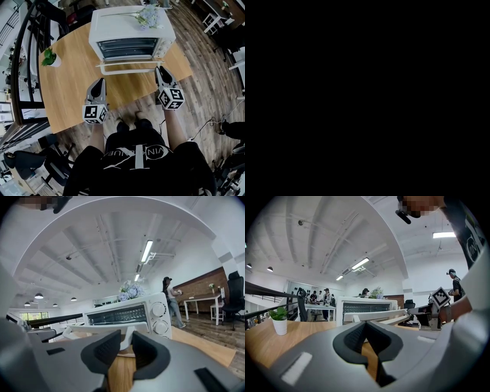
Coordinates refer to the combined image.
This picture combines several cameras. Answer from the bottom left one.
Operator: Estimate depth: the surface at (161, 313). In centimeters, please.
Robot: About 18.5 cm from the camera.
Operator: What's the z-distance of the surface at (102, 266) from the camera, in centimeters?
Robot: Maybe 406.8 cm.
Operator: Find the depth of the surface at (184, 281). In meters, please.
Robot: 2.215 m.
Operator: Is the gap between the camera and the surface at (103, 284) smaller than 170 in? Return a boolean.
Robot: false
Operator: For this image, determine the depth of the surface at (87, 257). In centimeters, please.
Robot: The surface at (87, 257) sits about 302.8 cm away.
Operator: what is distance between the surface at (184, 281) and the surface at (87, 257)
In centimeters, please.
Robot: Roughly 481.6 cm in a straight line.
